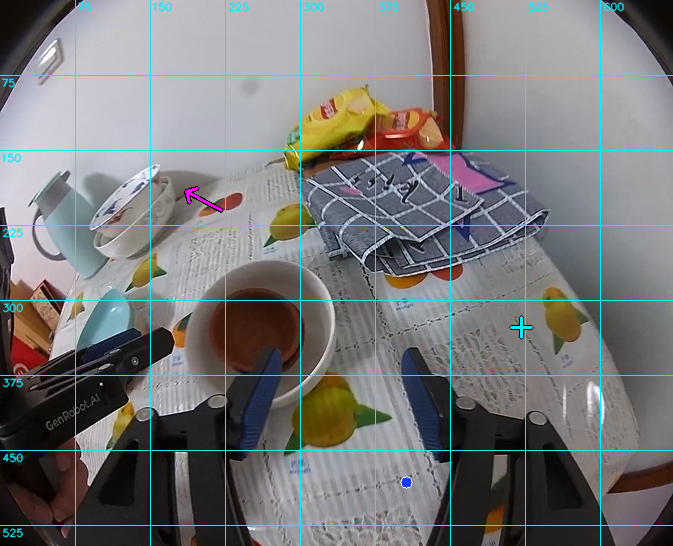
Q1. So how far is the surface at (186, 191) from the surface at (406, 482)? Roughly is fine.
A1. about 0.61 m

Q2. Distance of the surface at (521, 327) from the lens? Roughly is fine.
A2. about 0.20 m

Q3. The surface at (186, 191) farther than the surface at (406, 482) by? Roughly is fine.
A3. about 0.32 m

